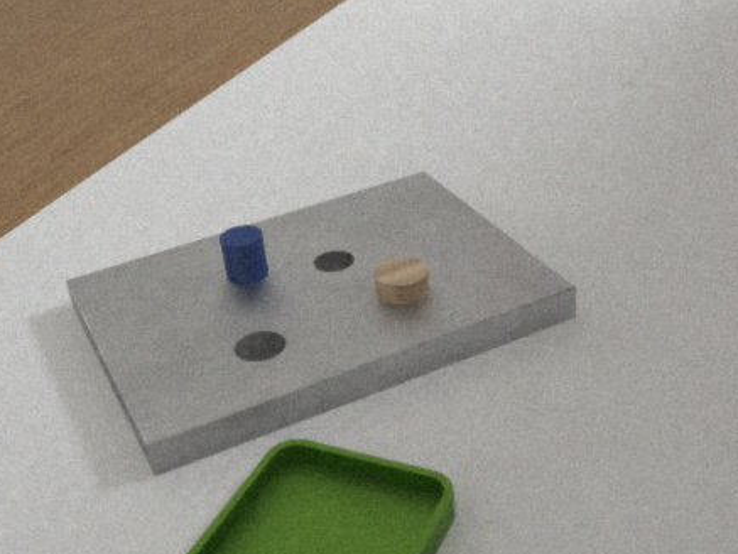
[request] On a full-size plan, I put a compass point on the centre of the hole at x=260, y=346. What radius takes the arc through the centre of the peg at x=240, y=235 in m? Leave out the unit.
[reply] 0.060
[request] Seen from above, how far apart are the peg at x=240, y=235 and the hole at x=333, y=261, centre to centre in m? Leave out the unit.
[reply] 0.040
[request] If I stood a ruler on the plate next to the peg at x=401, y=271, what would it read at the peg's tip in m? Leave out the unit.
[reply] 0.009
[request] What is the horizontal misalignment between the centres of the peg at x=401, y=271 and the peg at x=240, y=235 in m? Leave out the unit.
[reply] 0.075
